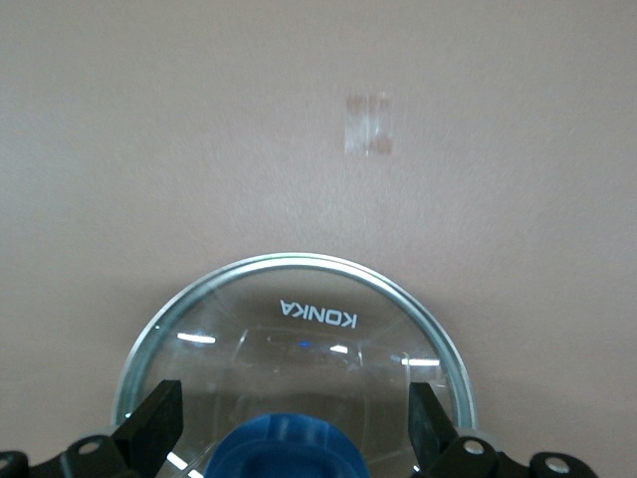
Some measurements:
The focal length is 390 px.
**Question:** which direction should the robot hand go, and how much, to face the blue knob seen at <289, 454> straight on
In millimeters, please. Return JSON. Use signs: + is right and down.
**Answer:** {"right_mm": -1, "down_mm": 8}

